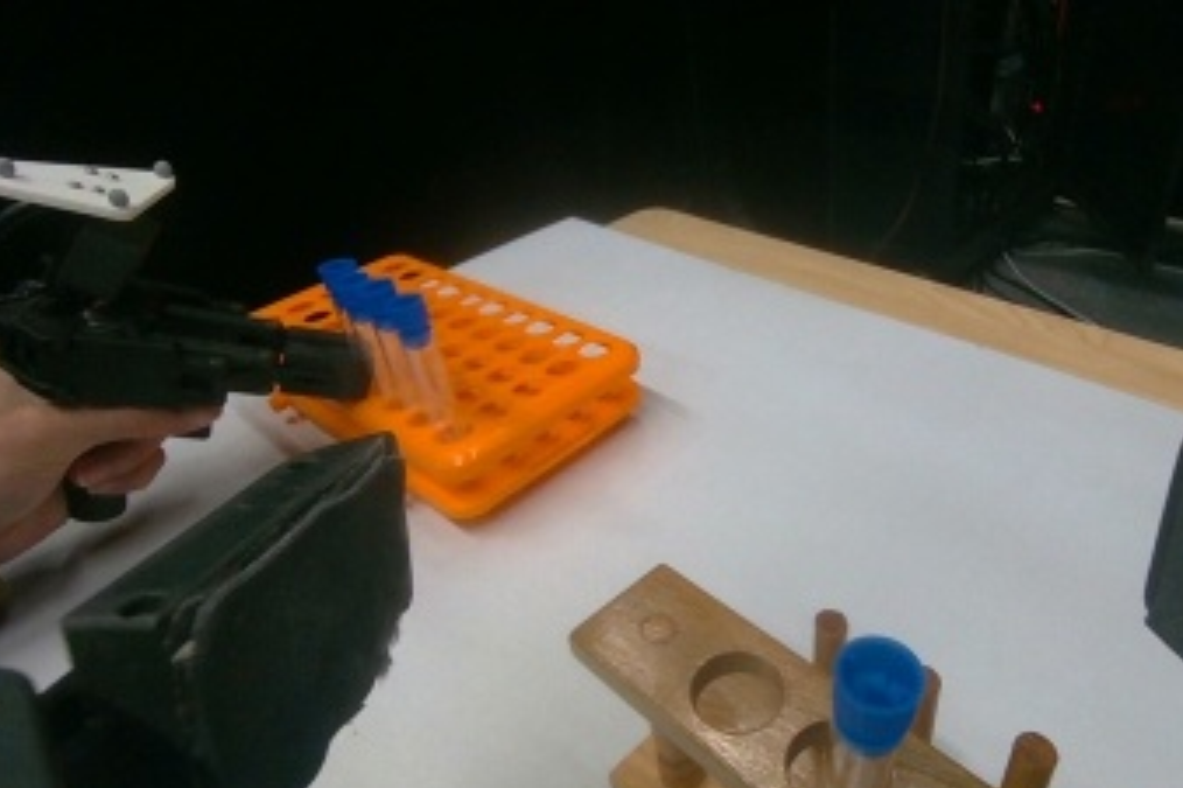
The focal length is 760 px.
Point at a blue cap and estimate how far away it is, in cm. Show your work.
Position in the image: (876, 667)
Opposite edges: (880, 639), (880, 754)
Size in the image = 754 − 639 = 115 px
Actual size ≈ 2.1 cm
Depth = focal length × actual size ÷ size in the image = 760 × 2.1 ÷ 115 = 13.9 cm
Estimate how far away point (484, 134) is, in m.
1.364
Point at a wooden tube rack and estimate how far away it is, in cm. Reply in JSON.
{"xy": [729, 691], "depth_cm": 19.1}
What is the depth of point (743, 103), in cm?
160.1
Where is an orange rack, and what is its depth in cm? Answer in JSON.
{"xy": [544, 372], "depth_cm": 38.5}
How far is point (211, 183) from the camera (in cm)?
102.5
